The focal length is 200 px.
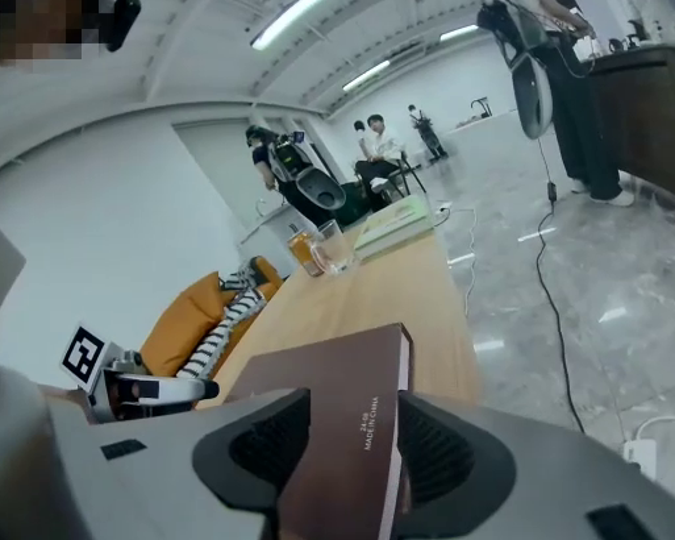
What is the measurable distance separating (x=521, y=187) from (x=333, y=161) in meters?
4.408

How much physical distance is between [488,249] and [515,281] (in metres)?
0.300

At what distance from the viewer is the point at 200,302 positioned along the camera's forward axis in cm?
123.6

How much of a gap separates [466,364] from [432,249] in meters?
0.206

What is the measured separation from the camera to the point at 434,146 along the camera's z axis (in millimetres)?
4847

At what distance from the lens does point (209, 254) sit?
1.836 m

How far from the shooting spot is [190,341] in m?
1.025

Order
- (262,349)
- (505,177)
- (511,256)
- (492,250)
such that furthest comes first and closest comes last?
(505,177)
(492,250)
(511,256)
(262,349)

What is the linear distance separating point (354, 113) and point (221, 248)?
5417 mm

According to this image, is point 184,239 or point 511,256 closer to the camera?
point 511,256

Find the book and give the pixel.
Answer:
(333, 374)

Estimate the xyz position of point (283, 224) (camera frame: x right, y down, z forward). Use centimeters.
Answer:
(-56.9, -48.3, 206.9)

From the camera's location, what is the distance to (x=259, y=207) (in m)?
2.419

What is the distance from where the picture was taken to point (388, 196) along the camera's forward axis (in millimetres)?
2934

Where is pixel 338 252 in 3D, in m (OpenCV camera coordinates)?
(0.003, -0.038, 0.422)

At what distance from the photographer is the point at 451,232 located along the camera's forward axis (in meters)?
1.252

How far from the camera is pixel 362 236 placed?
1.503 ft
